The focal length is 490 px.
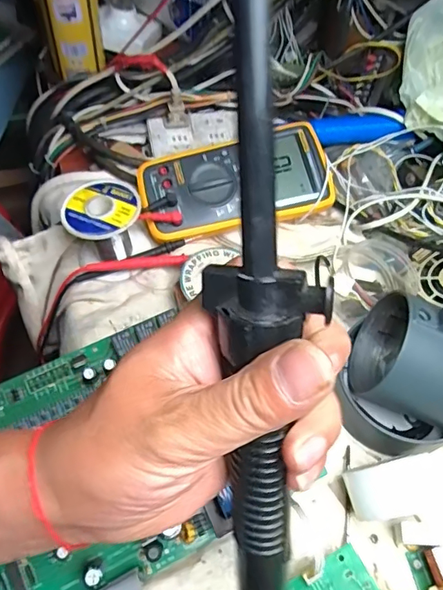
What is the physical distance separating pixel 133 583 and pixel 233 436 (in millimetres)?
195

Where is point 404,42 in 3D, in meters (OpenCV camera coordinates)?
(0.199, -0.275, 0.523)

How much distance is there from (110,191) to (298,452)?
11.62 inches

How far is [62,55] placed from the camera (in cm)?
57.2

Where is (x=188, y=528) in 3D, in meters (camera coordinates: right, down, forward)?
(-0.021, 0.154, 0.322)

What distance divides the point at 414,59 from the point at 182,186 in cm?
28.4

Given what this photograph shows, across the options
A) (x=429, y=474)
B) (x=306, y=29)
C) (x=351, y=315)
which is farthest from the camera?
(x=306, y=29)

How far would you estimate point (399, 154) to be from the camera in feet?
1.722

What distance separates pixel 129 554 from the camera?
0.324 metres

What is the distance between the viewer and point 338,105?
542mm

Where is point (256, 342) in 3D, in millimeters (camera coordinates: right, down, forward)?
(12, 16, 169)

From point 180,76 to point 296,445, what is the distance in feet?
1.599

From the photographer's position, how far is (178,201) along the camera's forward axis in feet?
1.454

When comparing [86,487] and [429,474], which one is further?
[429,474]

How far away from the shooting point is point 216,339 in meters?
0.186

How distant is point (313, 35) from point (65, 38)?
1.086 feet

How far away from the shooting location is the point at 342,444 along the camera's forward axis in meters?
0.371

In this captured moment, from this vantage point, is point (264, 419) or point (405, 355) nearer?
point (264, 419)

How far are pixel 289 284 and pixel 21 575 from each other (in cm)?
27.7

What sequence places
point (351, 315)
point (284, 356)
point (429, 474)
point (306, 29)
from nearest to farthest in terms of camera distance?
point (284, 356) → point (429, 474) → point (351, 315) → point (306, 29)

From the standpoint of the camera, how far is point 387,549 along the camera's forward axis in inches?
13.39

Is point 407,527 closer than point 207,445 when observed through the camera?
No

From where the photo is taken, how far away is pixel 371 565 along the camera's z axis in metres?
0.330
